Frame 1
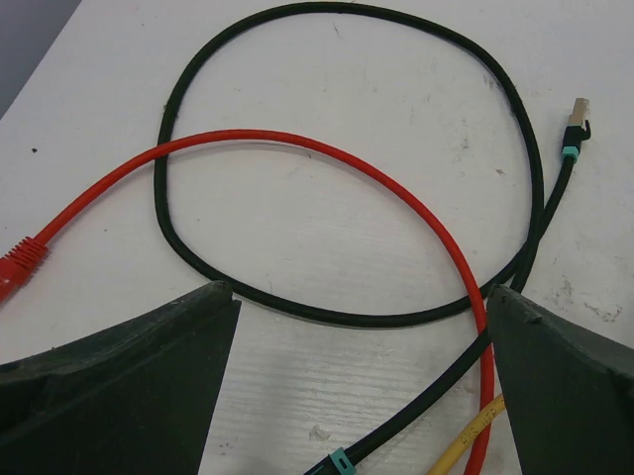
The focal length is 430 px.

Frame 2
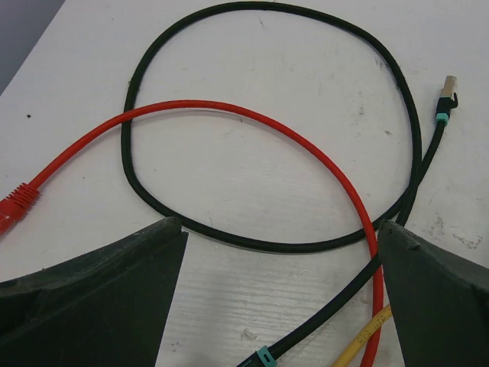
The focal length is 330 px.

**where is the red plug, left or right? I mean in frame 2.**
Left.

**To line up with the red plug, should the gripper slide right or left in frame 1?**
Left.

